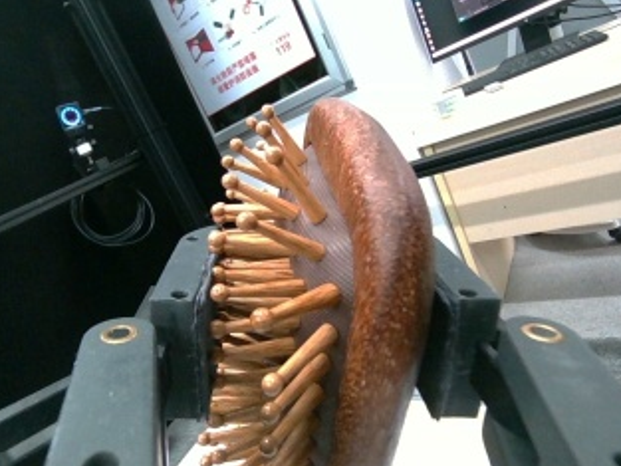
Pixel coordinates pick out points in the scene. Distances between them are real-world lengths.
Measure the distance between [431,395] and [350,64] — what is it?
1.311m

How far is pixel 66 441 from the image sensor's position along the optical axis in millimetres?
50

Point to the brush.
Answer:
(350, 294)

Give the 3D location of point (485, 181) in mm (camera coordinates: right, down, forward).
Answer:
(502, -150, 1305)

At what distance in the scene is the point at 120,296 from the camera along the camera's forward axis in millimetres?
1357

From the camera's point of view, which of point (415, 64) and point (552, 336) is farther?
point (415, 64)

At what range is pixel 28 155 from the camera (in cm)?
117.3

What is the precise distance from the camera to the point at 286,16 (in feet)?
4.158

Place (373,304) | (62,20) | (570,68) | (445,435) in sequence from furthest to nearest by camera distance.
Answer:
(62,20), (570,68), (445,435), (373,304)

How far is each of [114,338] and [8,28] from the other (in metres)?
1.491

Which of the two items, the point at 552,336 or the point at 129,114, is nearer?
the point at 552,336

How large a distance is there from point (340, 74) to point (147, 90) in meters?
0.623

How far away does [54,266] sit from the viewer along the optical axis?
3.962ft

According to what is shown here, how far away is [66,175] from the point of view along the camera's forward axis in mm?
1253

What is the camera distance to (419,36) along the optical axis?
5.055 ft

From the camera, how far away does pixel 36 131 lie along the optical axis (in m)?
1.193

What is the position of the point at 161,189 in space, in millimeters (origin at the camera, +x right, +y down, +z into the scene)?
(-516, -151, 1449)

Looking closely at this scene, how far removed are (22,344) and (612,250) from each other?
1916 mm
